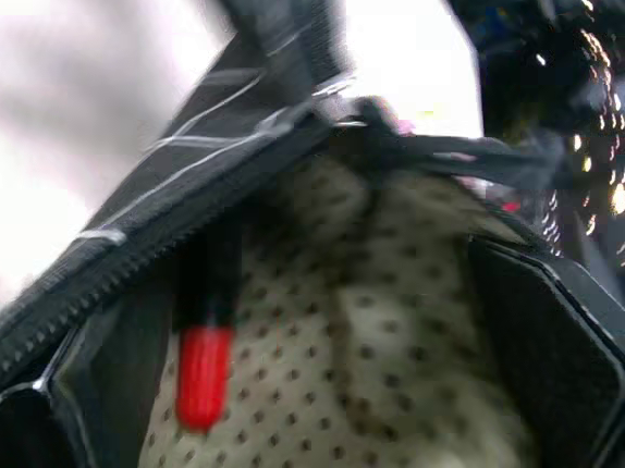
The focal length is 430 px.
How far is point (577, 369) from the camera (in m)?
0.062
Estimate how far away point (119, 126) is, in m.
0.178
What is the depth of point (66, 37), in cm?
16.8
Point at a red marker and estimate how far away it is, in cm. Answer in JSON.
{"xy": [209, 271], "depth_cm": 10.3}
